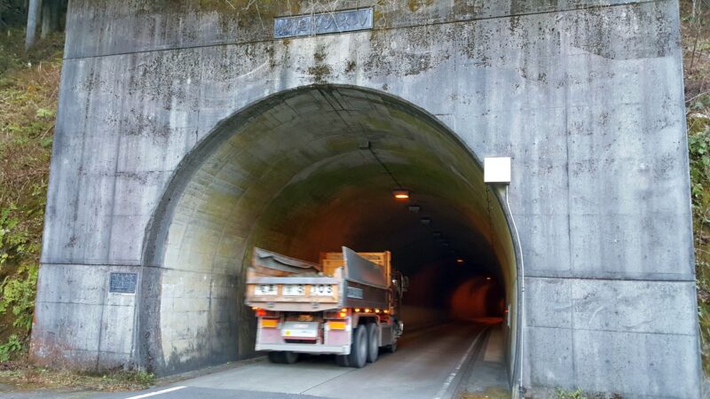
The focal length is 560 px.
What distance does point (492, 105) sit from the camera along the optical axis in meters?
8.48

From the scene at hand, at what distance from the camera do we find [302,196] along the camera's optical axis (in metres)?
14.3

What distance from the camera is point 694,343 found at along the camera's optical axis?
7.18 meters

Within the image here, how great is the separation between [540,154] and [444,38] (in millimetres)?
2400

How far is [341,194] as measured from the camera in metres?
16.1

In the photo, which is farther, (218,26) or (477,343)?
(477,343)

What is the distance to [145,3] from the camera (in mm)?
10430

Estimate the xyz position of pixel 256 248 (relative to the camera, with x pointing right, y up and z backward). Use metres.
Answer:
(-2.09, -1.05, -11.89)

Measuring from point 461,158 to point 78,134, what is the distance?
7104 mm

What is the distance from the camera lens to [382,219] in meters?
19.9

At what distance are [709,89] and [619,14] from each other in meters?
3.43

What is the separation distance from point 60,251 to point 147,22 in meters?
4.49

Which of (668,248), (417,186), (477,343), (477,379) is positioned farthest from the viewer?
(477,343)

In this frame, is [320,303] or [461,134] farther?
[320,303]

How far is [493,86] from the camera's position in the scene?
8523mm

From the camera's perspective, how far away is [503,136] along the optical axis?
27.4 feet

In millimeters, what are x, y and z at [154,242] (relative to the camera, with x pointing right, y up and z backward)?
(-3509, -755, -9773)

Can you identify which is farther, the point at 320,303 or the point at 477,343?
the point at 477,343

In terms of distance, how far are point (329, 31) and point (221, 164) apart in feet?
10.4

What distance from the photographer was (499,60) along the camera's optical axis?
336 inches

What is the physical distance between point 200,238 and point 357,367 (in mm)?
4509

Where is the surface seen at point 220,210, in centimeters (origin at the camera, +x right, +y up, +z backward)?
(-270, -22, -1118)

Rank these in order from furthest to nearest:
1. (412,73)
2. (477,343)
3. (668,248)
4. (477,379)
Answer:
(477,343) → (477,379) → (412,73) → (668,248)
